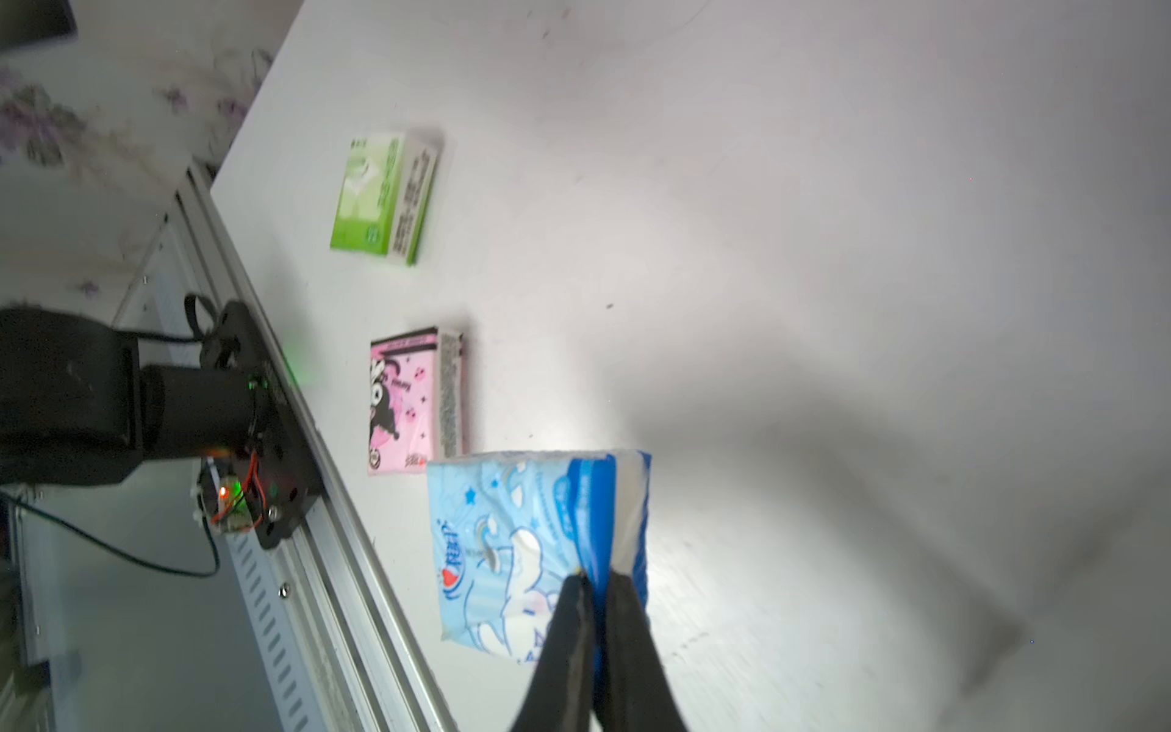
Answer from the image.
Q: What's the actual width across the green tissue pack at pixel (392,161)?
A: roughly 2.1 in
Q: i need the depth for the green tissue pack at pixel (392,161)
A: roughly 9.6 in
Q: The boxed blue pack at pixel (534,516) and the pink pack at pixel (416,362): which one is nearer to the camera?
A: the boxed blue pack
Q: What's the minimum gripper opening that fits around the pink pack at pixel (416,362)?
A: roughly 1.9 in
